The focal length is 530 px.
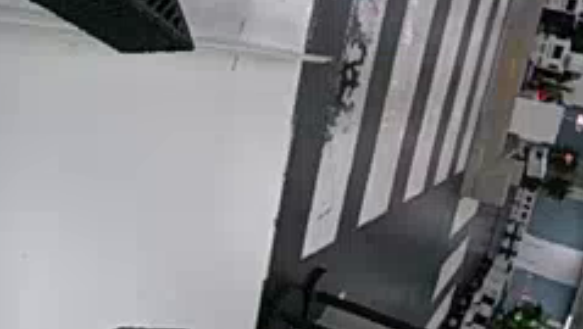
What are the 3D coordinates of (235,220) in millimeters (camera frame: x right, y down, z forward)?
(-64, 67, 649)

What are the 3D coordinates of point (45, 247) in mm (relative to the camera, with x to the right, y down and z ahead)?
(-183, 63, 432)

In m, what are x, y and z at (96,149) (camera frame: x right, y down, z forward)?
(-0.151, -0.011, 0.450)

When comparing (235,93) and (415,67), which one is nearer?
(235,93)

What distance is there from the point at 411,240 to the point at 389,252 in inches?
26.06

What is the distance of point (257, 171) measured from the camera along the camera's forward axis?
66.4 centimetres

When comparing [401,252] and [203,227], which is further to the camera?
[401,252]

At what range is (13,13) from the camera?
329mm

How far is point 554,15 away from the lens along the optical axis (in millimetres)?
8036

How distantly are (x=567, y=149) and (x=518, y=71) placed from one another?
7.044 m

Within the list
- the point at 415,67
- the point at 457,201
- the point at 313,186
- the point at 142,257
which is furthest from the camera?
the point at 457,201

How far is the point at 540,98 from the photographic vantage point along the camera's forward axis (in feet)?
27.095

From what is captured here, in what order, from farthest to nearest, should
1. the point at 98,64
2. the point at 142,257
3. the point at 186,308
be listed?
1. the point at 186,308
2. the point at 142,257
3. the point at 98,64

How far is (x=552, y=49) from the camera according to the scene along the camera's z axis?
26.514ft

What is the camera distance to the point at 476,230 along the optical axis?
30.487ft

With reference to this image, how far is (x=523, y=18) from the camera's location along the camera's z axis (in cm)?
647.2

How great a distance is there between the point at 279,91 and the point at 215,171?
13.4 cm

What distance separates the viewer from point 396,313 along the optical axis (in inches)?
205.59

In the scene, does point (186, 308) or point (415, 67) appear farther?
point (415, 67)

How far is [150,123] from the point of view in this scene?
0.491 meters

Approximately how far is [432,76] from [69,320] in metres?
3.802

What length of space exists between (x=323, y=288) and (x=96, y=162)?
2.826 m

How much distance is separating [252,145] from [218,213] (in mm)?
89
